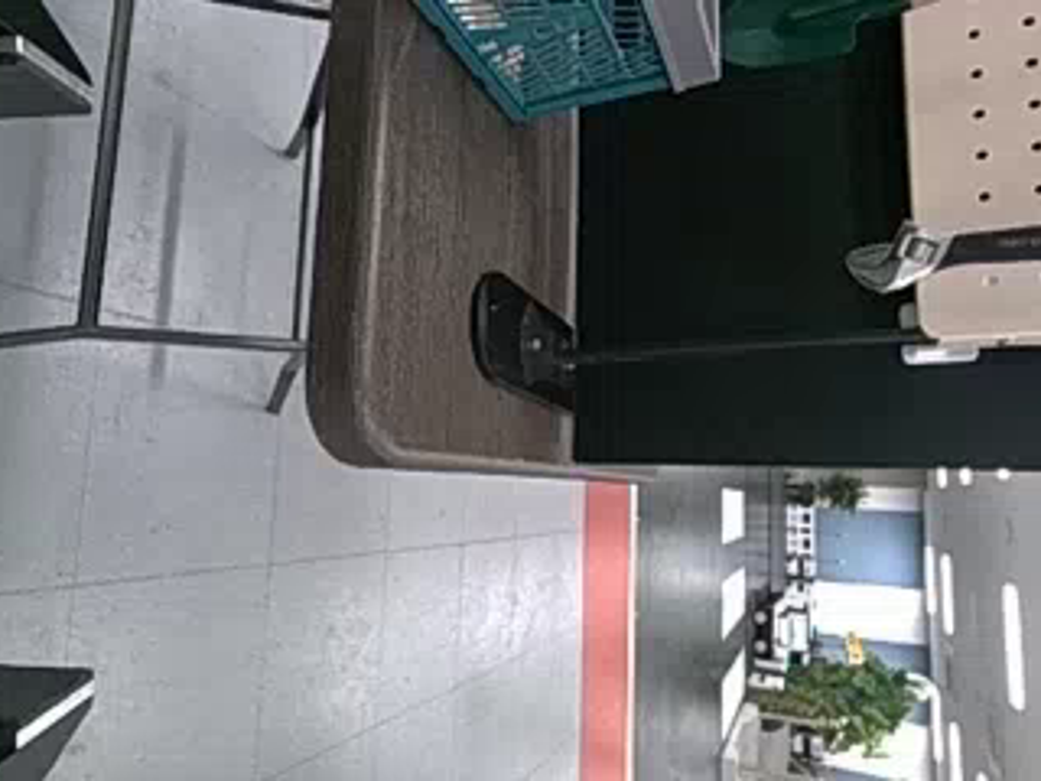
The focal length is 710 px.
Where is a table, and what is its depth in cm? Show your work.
Position in the image: (444, 245)
Endpoints: (436, 468), (444, 48)
Apparent size = sqrt((444 - 436)**2 + (468 - 48)**2) = 420 px
Actual size ~ 25.3 cm
Distance = focal length * actual size / apparent size = 710 * 25.3 / 420 = 42.8 cm
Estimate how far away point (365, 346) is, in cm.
35.1
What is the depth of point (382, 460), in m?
0.373
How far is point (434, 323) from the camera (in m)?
0.408
